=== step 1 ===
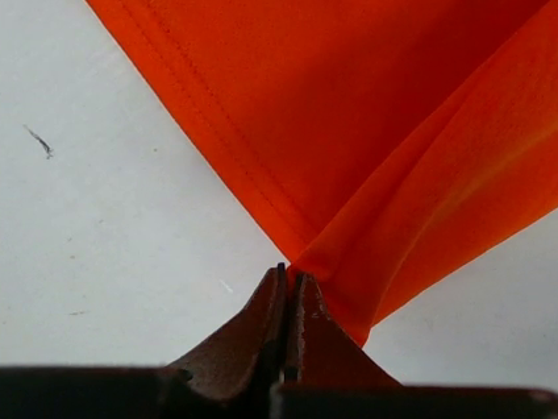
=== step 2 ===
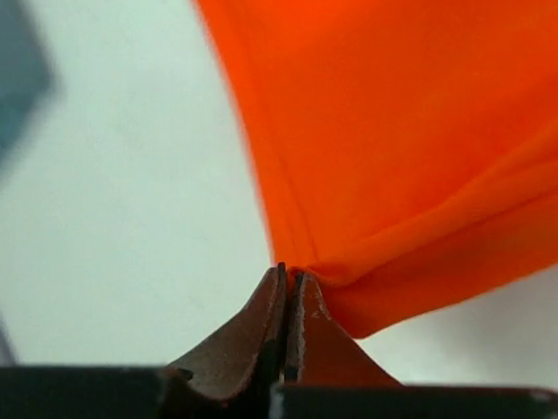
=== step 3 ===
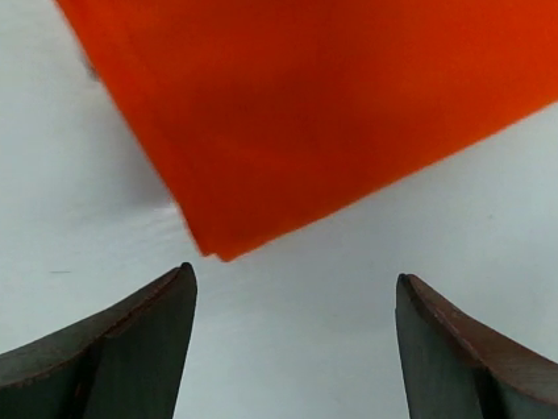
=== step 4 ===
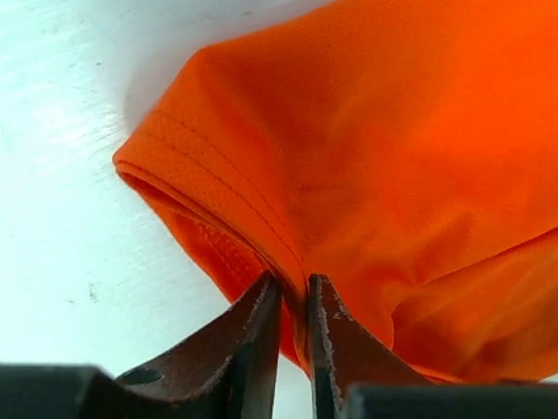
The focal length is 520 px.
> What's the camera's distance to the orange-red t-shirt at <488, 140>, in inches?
It's 6.8 inches away.
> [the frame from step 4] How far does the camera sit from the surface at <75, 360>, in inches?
It's roughly 7.7 inches from the lens.
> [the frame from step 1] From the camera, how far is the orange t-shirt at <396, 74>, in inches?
The depth is 6.8 inches.
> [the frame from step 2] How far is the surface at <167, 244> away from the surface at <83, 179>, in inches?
They're about 2.9 inches apart.
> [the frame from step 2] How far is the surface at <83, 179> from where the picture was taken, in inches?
The depth is 13.6 inches.
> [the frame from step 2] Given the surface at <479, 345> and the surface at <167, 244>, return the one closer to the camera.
The surface at <479, 345>, I think.
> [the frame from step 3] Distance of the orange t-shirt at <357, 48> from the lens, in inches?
Roughly 6.8 inches from the viewpoint.
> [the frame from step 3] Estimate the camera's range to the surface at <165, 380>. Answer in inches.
Somewhere near 4.8 inches.
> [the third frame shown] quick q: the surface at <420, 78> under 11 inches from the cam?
yes
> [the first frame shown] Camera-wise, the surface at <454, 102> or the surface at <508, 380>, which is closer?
The surface at <454, 102> is closest.
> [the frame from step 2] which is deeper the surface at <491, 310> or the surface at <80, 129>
The surface at <80, 129> sits farther back.
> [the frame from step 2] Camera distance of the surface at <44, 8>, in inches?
Estimated at 13.8 inches.
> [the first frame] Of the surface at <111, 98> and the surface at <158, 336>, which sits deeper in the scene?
The more distant is the surface at <158, 336>.
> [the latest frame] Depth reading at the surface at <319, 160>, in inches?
That's 6.4 inches.
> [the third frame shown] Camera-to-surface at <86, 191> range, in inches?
Maybe 7.5 inches.
